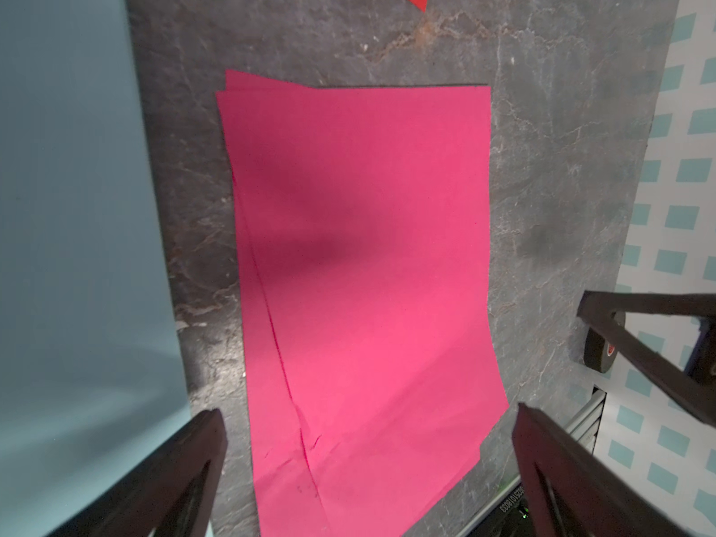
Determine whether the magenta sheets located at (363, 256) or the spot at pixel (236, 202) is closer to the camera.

the spot at pixel (236, 202)

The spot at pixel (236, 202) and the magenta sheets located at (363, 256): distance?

about 6.0cm

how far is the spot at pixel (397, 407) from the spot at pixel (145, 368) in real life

about 12.7cm

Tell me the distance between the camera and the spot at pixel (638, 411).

about 46.2cm

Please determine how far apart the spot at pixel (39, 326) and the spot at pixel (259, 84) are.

about 9.0cm

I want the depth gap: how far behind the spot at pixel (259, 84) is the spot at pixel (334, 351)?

about 4.1cm

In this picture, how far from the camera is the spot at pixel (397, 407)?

about 17.4cm

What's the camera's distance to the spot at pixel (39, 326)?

about 8.1cm

